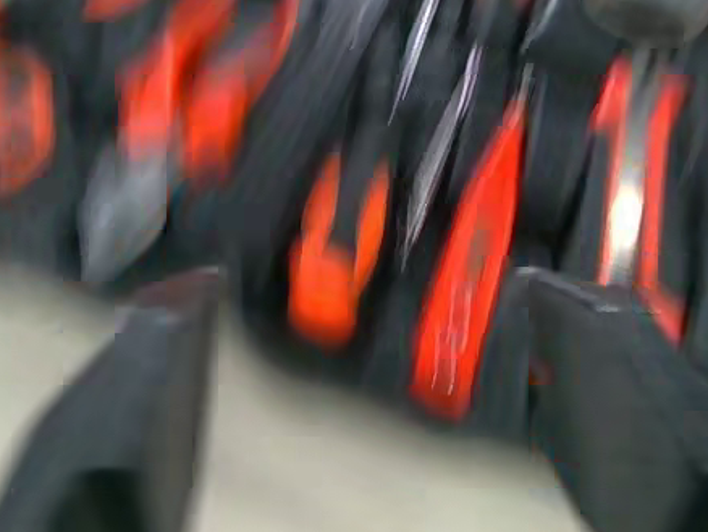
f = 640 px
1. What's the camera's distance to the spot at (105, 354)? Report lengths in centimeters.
7.3cm
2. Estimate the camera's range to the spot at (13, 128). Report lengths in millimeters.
221mm
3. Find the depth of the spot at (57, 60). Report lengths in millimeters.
245mm
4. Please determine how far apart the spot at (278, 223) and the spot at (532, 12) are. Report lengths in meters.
0.152m
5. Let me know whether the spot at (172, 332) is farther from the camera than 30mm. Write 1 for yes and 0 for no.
1
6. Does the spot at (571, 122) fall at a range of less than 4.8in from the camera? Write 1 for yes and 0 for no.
0
